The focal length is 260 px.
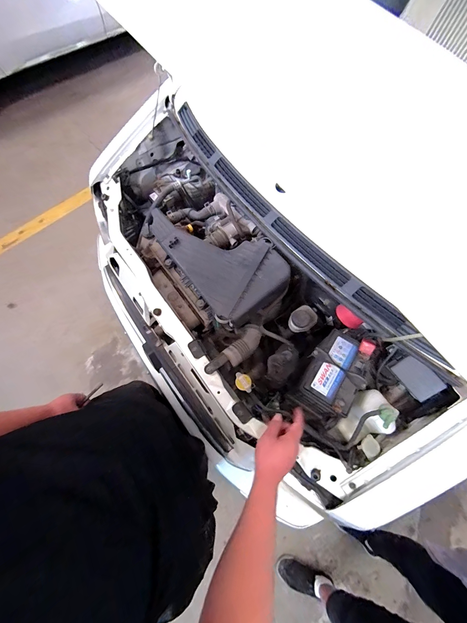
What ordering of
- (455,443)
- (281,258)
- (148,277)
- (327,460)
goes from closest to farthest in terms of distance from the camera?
(455,443) → (327,460) → (281,258) → (148,277)

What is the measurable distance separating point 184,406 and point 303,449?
1.499 ft

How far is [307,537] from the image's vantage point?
4.340 feet

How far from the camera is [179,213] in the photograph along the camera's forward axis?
3.081 ft

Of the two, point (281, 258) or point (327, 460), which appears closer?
point (327, 460)

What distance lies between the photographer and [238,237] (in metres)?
0.861

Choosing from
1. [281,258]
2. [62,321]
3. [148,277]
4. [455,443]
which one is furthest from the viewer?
[62,321]

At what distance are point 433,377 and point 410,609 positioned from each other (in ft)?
4.654

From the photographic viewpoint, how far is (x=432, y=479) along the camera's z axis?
0.561m

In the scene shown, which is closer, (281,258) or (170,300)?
(281,258)

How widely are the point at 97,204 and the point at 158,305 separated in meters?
0.560

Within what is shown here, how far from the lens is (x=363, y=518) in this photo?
1.992 feet

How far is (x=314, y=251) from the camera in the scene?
668 mm

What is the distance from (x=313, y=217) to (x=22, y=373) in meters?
2.078

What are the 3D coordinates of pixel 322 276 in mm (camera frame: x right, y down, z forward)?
(229, -91, 661)

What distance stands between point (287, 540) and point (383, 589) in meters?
0.507

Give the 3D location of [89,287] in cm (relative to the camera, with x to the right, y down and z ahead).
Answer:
(-111.7, -18.9, 199.4)

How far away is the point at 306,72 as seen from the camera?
1.049 metres

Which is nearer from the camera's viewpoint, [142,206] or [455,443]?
[455,443]

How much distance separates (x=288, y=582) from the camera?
1.230 m

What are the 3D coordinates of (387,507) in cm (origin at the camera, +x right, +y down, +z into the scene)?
(34.8, 44.3, 58.0)

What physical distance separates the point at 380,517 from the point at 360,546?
1.123 meters

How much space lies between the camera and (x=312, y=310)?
2.730ft
